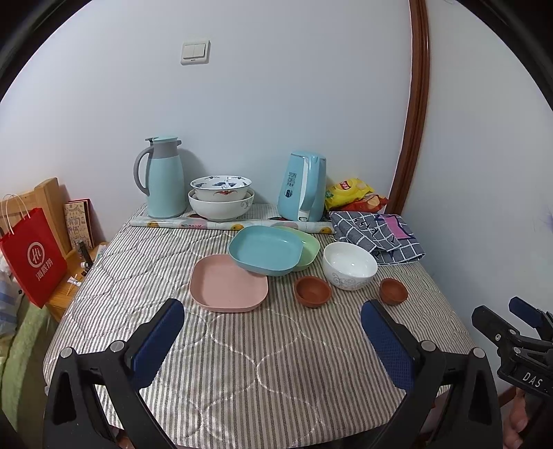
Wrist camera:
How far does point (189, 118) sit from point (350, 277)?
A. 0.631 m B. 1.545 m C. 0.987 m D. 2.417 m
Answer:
A.
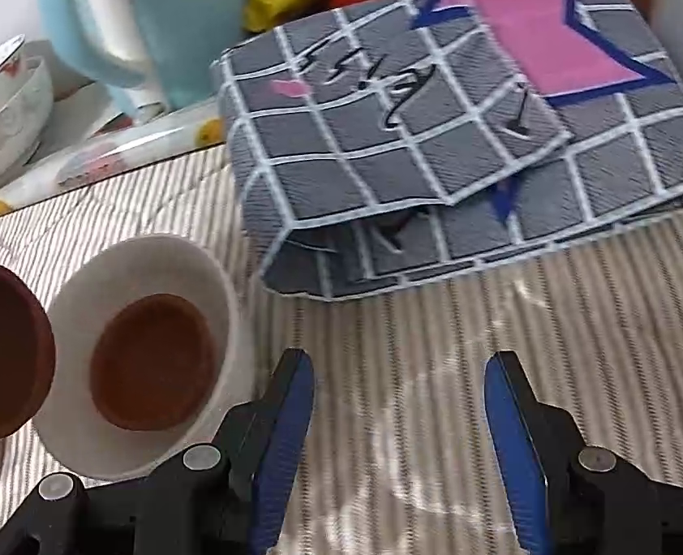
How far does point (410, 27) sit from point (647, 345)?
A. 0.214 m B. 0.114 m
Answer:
A.
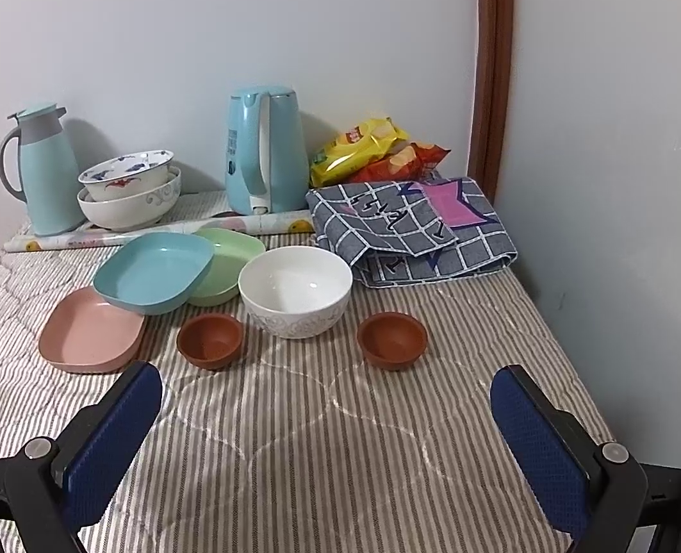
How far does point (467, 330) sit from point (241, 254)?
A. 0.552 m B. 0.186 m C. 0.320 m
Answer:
C.
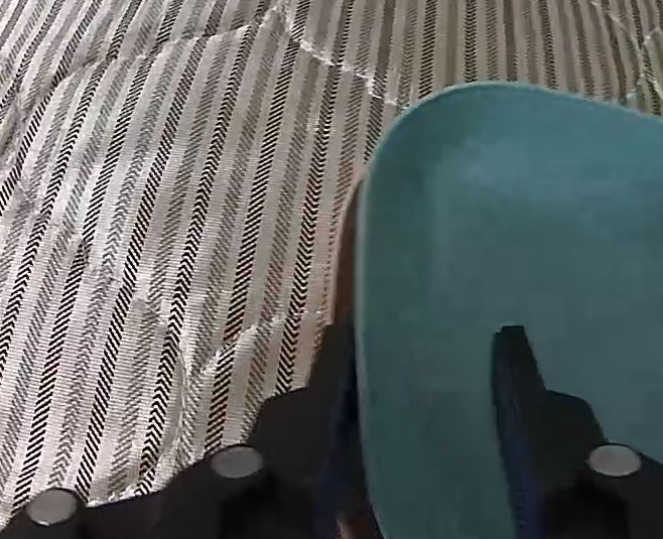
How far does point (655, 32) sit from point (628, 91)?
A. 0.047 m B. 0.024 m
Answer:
A.
